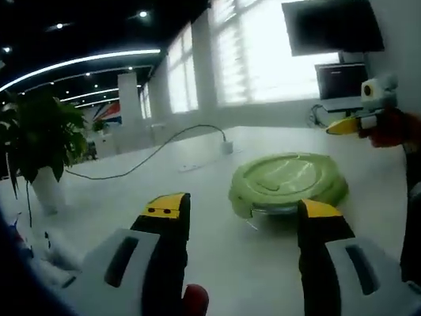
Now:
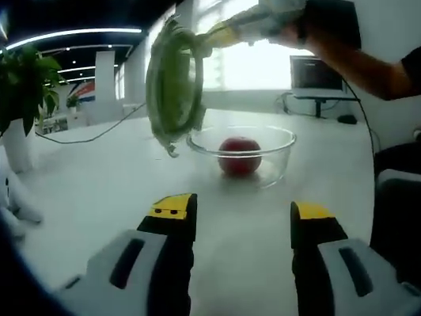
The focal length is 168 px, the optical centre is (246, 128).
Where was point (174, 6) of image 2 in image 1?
[189, 24]
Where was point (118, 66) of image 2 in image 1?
[141, 87]
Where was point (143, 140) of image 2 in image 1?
[177, 173]
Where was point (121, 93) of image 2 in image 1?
[147, 113]
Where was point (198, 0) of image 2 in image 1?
[212, 15]
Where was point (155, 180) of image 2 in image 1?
[200, 226]
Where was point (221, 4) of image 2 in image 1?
[236, 17]
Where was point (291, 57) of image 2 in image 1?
[316, 66]
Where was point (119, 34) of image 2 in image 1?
[137, 56]
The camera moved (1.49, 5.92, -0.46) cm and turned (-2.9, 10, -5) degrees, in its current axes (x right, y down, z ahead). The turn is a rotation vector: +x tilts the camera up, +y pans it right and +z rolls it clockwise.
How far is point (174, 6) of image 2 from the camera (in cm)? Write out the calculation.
Match in image 1: (189, 24)
Lens distortion: too large to triangulate
Depth ≈ 257.1 cm
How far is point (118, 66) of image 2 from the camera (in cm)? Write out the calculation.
Match in image 1: (141, 87)
Lens distortion: too large to triangulate
Depth ≈ 461.2 cm
